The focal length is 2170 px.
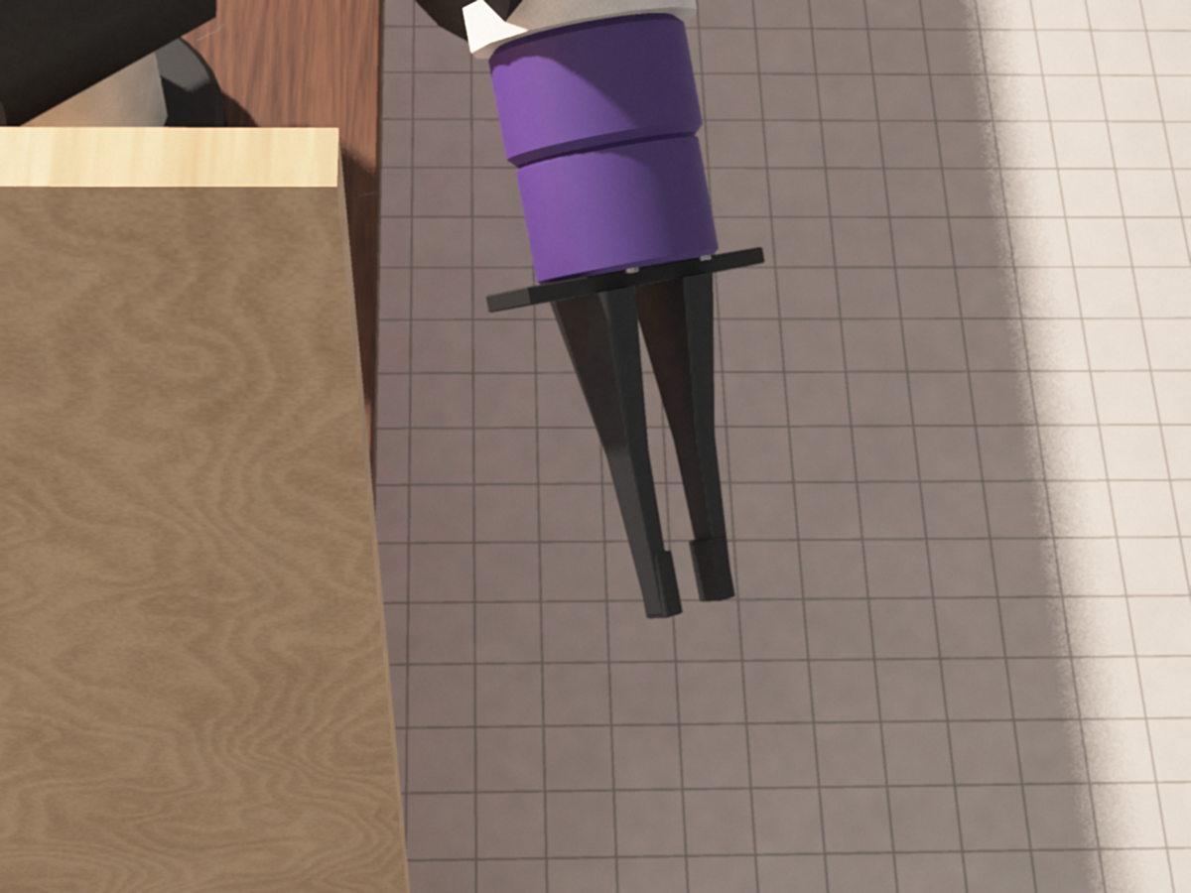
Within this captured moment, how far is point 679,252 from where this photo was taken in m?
0.729

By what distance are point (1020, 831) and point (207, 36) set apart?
960 millimetres

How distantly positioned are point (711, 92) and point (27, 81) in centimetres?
118.8

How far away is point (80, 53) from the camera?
0.971m

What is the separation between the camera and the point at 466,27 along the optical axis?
2.440 feet

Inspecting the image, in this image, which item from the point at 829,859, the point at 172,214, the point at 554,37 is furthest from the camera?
the point at 829,859

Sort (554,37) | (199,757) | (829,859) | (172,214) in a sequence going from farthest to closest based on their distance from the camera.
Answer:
1. (829,859)
2. (199,757)
3. (554,37)
4. (172,214)

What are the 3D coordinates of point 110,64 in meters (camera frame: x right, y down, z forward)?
(-0.222, -0.175, 0.992)

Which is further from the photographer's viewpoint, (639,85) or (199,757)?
(199,757)

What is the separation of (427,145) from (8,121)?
1073mm

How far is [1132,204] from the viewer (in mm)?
2040

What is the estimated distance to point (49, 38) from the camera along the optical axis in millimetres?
955

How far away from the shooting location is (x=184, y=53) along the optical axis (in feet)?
3.648

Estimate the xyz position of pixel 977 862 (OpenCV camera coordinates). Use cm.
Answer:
(30.4, 33.2, 173.0)

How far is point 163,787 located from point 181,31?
35.7 cm

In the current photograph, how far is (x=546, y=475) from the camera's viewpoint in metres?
1.875

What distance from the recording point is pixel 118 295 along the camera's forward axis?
0.648m

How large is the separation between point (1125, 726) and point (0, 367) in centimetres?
129.8

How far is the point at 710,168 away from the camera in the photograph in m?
2.037

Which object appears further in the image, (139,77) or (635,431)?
(139,77)

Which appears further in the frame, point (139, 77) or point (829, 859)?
point (829, 859)

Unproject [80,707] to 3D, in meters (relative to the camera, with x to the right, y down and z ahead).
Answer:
(-0.223, 0.113, 0.939)
